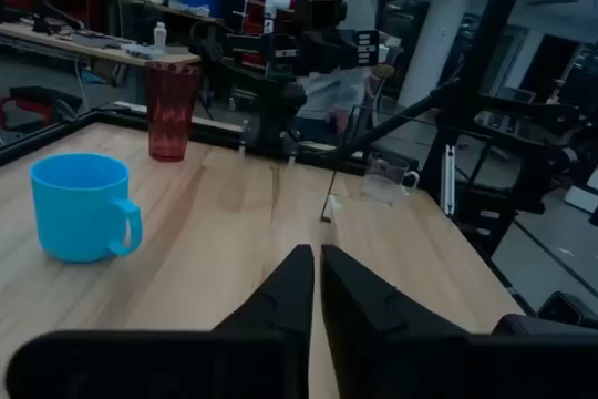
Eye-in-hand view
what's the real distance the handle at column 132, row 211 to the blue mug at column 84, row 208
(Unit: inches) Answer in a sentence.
The vector from the handle at column 132, row 211 to the blue mug at column 84, row 208 has a length of 1.6 in.
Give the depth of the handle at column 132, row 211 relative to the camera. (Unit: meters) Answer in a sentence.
The handle at column 132, row 211 appears at a camera distance of 0.347 m.
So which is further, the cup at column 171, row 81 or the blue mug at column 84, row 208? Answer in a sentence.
Of the cup at column 171, row 81 and the blue mug at column 84, row 208, the one farther from the camera is the cup.
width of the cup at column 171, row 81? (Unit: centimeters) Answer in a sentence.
The breadth of the cup at column 171, row 81 is about 7.3 cm.
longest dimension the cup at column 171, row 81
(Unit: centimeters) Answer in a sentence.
The maximum extent of the cup at column 171, row 81 is roughly 16.3 cm.
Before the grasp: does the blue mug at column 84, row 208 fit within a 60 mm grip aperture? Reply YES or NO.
NO
